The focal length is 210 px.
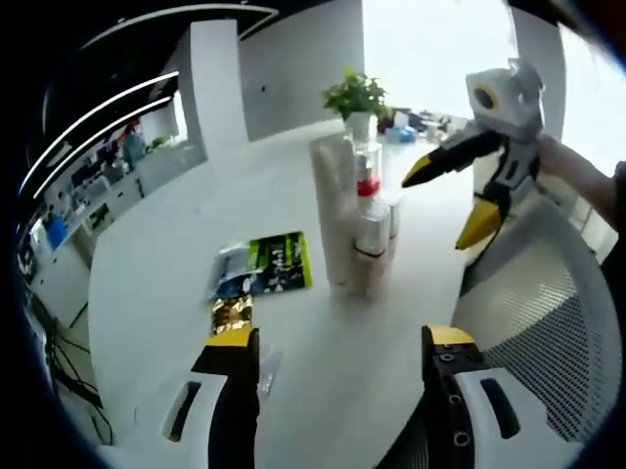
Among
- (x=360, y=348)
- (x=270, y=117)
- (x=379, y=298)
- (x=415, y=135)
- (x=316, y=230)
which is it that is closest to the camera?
(x=360, y=348)

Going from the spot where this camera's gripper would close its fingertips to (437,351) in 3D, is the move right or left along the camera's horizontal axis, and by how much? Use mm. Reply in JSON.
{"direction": "right", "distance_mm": 48}

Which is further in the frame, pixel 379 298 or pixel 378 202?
pixel 379 298

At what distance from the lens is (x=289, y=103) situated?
7.705 feet

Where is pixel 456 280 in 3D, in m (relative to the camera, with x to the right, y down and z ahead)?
(0.173, 0.057, 0.251)

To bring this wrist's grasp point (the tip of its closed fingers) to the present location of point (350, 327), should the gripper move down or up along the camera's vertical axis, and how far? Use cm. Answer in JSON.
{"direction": "down", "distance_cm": 4.7}

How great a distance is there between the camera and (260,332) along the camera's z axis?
0.710 feet

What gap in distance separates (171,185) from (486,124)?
1047 mm

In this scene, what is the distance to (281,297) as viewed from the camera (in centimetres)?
25.6

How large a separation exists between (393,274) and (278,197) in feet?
1.047

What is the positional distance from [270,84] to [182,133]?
4.661 feet

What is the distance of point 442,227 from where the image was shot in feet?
1.127

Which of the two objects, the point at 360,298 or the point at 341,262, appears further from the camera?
the point at 360,298

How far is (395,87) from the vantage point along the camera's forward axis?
1.709 m

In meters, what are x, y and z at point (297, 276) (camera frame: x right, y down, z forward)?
(-0.048, 0.049, 0.281)

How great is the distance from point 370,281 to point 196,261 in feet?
0.996

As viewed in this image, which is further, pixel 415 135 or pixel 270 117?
pixel 270 117

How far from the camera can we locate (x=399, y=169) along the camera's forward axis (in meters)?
0.563

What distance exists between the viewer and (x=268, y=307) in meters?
0.244

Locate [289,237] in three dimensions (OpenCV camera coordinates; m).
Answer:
(-0.073, -0.004, 0.344)

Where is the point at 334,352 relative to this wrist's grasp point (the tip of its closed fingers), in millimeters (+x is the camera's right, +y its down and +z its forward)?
(4, 67, 73)

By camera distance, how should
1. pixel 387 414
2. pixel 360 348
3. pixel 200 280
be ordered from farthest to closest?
pixel 200 280 → pixel 360 348 → pixel 387 414

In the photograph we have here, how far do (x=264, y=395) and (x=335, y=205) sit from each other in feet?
0.647

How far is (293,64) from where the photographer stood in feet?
6.358

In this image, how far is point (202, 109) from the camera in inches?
68.72

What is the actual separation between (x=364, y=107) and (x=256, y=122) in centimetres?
253.7

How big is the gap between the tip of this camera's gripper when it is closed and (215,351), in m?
0.071
